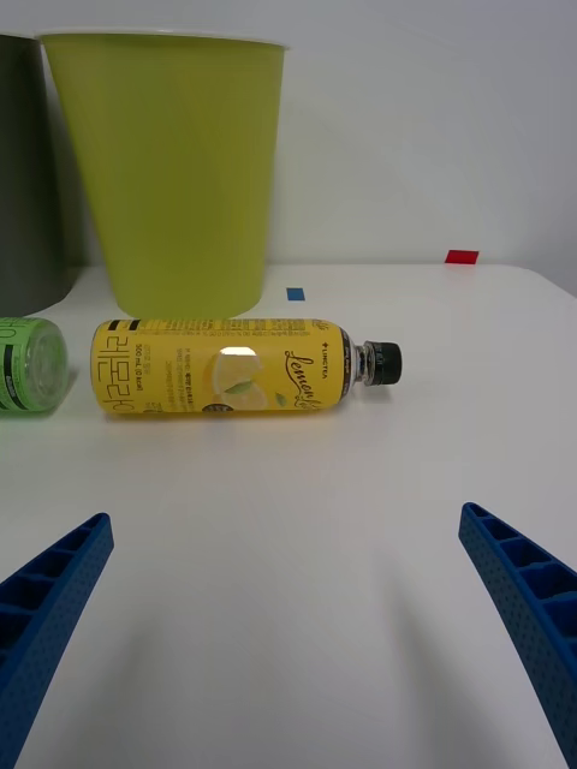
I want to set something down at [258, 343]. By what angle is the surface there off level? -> About 31 deg
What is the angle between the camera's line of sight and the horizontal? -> About 33 deg
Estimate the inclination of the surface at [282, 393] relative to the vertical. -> About 6 deg
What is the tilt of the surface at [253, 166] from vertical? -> About 7 deg
